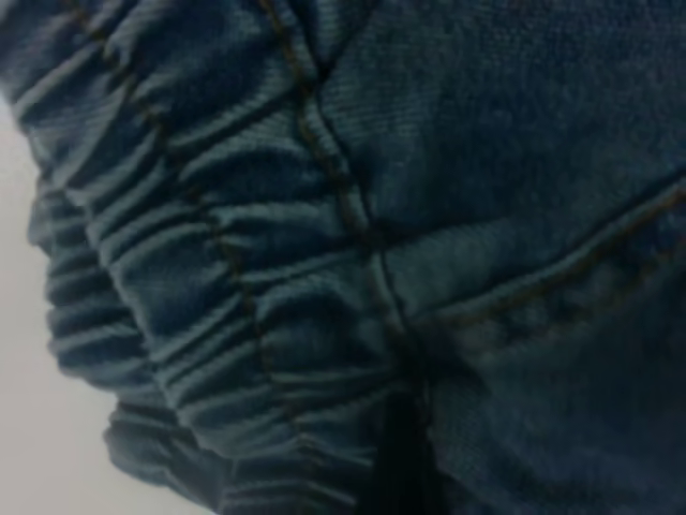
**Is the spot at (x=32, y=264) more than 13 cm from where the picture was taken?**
Yes

